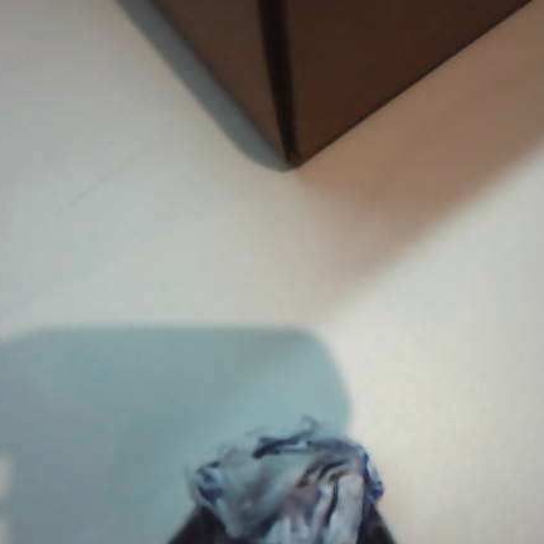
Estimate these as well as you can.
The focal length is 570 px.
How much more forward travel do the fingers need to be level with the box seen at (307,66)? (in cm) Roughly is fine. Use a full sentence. The gripper's remaining advance to be level with the box seen at (307,66) is 5 cm.
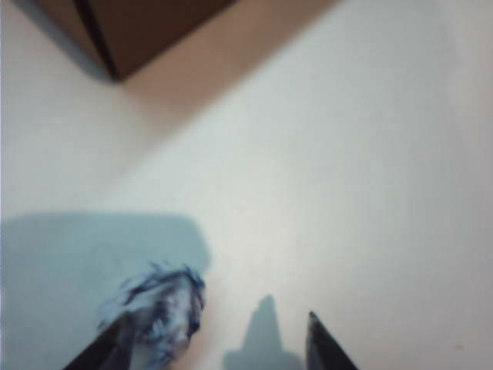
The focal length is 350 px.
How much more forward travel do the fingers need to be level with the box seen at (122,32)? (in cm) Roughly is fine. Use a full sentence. The gripper's remaining advance to be level with the box seen at (122,32) is 7 cm.
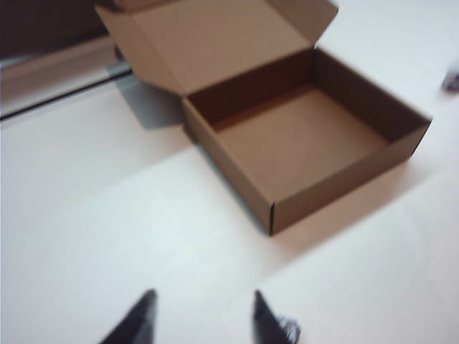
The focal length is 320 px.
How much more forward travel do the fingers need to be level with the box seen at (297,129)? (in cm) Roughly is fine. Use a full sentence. The gripper's remaining advance to be level with the box seen at (297,129) is 34 cm.
